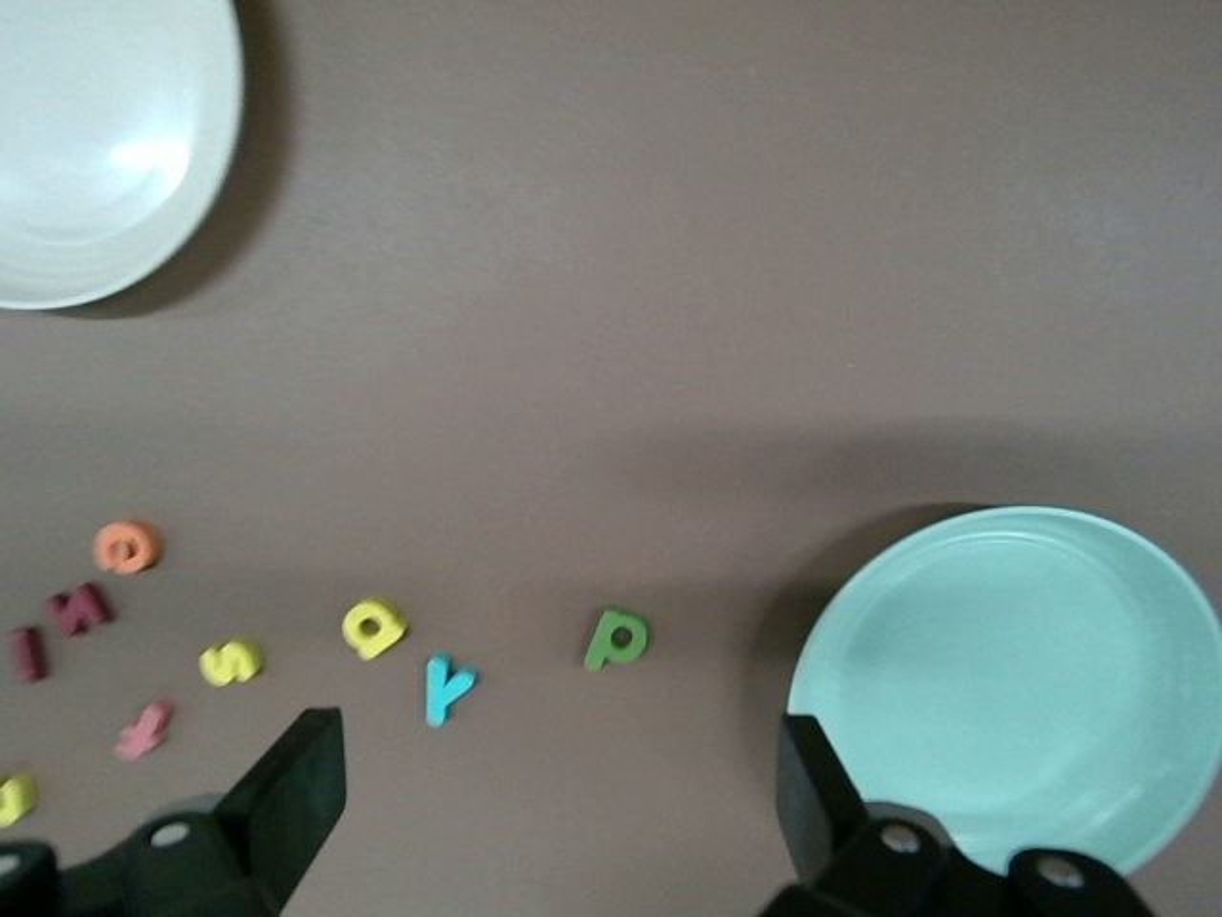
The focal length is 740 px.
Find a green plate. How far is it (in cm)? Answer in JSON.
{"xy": [1007, 684], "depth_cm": 35.3}
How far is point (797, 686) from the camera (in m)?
0.333
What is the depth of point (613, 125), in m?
0.318
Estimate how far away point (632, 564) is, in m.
0.352
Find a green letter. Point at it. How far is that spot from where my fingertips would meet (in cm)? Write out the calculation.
Where the fingertips would meet: at (566, 730), depth: about 16.4 cm
Green letter: at (615, 640), depth: about 35.9 cm
Forward = object depth - fingertip depth = 35.9 - 16.4 = 19.5 cm
Right of the fingertips: about 1.1 cm
Down from the fingertips: about 2.7 cm
Straight-line distance = sqrt(forward^2 + right^2 + down^2) = sqrt(19.5^2 + 1.1^2 + 2.7^2) = 19.7 cm
